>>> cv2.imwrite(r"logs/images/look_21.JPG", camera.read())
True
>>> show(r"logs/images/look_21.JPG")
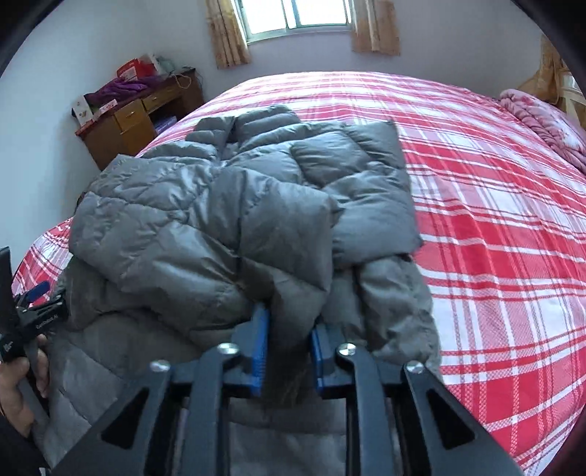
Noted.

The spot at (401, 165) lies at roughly 18.5 cm from the camera.
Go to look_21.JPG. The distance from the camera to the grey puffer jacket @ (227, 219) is 13.3 cm.
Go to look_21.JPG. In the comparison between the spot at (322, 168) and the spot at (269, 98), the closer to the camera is the spot at (322, 168).
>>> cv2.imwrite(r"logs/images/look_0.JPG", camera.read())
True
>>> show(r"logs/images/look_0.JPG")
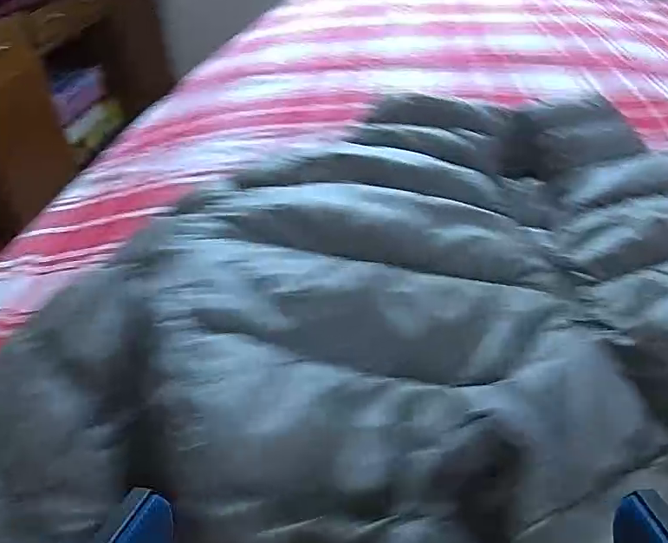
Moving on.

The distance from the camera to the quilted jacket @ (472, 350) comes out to 22.7 cm.
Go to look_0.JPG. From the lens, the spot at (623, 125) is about 35.4 cm away.
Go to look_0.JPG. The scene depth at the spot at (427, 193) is 30.0 cm.
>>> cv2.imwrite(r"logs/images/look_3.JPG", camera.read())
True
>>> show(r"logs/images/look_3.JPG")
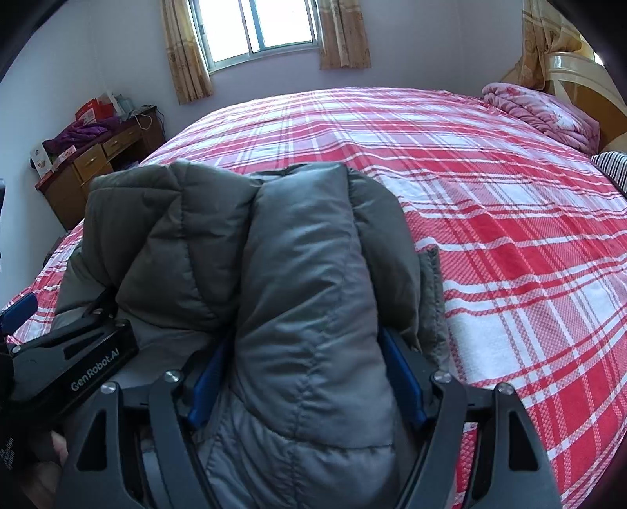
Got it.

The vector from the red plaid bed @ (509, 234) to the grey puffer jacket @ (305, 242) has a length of 19.7 cm.
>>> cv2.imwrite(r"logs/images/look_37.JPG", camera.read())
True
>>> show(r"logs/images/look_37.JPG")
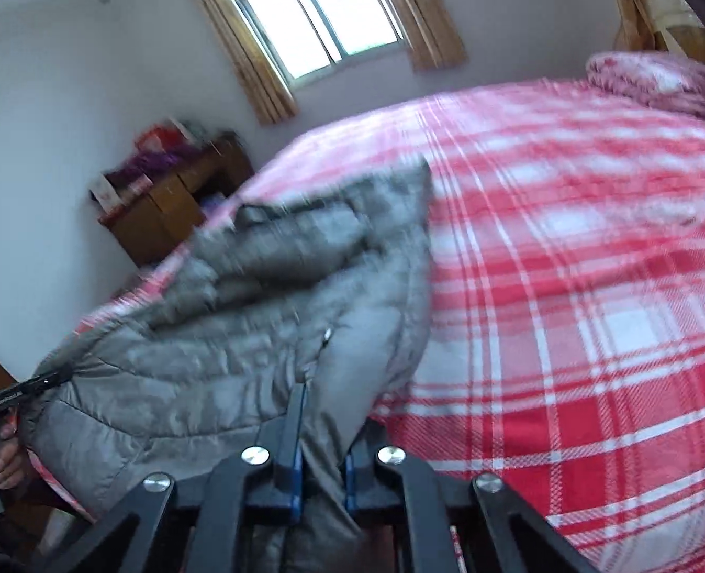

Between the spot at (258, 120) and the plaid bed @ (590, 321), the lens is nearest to the plaid bed @ (590, 321).
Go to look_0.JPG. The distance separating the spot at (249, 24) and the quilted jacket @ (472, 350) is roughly 216.6 cm.
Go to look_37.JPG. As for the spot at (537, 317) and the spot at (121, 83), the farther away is the spot at (121, 83).
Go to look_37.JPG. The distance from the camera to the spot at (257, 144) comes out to 240.7 cm.
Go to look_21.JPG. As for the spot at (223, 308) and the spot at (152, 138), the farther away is the spot at (152, 138).
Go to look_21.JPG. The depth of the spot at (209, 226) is 13.5 cm.
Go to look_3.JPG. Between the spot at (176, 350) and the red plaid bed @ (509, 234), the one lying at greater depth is the red plaid bed @ (509, 234).
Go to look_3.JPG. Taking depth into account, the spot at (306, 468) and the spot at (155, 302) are 10.5 cm apart.
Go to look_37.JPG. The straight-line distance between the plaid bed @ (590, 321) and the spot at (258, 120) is 264.7 cm.
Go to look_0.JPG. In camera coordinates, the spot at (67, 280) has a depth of 35.2 cm.
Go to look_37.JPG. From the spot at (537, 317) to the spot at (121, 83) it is 314.0 cm.
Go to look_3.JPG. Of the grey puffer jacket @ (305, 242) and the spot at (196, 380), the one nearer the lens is the spot at (196, 380).
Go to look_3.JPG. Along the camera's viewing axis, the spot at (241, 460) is 6.8 cm out.
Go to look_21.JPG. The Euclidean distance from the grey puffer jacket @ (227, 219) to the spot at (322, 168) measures 11.6 cm.
